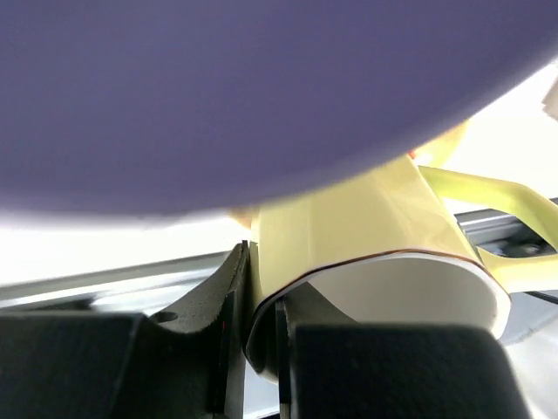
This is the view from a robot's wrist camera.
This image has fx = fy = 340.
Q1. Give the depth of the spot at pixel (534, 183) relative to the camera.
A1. About 0.302 meters.

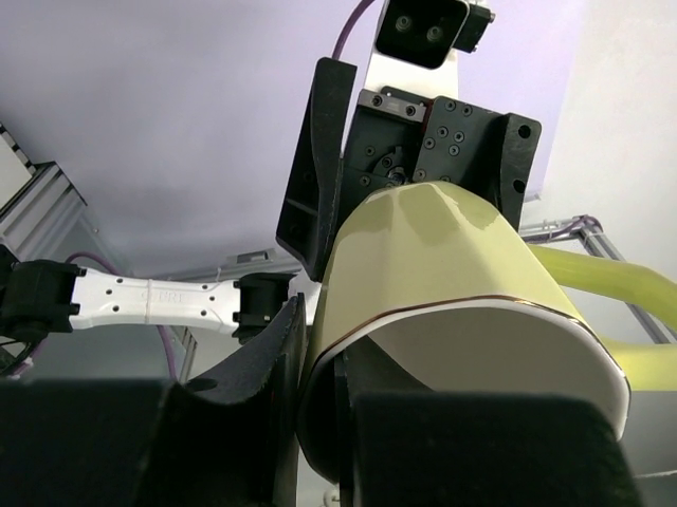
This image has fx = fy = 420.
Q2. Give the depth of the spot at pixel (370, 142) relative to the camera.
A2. About 0.244 meters.

